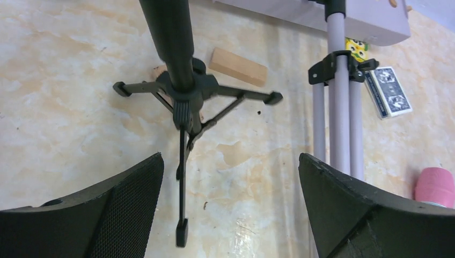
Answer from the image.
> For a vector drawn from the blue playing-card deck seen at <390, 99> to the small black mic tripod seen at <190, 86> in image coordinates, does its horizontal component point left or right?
left
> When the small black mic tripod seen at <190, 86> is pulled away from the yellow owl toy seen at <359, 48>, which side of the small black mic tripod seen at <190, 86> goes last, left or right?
right
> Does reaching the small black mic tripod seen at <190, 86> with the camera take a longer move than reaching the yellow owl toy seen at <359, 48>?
no
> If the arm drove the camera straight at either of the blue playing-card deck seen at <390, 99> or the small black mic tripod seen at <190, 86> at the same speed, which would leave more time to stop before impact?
the blue playing-card deck
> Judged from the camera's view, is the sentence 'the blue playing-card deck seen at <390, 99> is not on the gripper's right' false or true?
false
